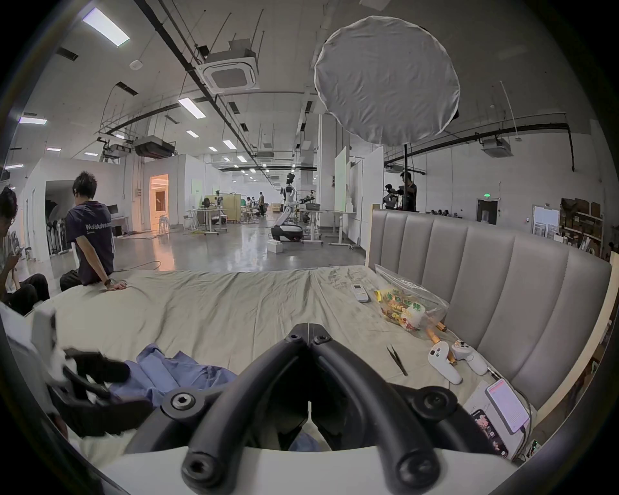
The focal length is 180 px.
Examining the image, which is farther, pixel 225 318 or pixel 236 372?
pixel 225 318

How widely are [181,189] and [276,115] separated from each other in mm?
4562

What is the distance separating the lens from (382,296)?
1.808ft

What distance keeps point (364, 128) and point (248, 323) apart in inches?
47.42

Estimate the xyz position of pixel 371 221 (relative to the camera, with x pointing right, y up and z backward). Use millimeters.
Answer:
(357, 154, -1019)

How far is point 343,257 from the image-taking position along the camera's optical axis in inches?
119.14

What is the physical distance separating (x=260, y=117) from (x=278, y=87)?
1.671 metres

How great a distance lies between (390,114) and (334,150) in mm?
5299

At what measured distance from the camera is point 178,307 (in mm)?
556

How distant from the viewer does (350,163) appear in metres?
3.798

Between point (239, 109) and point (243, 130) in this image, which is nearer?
point (239, 109)

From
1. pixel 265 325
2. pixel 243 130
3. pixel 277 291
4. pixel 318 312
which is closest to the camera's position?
pixel 265 325

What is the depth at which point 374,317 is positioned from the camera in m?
0.569

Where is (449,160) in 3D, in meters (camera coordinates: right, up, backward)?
(5.913, 3.711, -5.668)

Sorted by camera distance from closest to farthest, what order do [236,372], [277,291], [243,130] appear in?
[236,372]
[277,291]
[243,130]

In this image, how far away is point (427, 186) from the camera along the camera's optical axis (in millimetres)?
7344

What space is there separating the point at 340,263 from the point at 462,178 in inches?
266.14

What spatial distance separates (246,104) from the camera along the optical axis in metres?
5.132

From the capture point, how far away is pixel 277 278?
2.960 ft

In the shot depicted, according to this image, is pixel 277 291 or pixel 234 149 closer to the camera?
pixel 277 291

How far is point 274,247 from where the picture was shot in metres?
3.196

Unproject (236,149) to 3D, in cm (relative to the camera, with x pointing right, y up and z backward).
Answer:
(-306.2, 411.7, -653.7)

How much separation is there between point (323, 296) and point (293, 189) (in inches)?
138.70
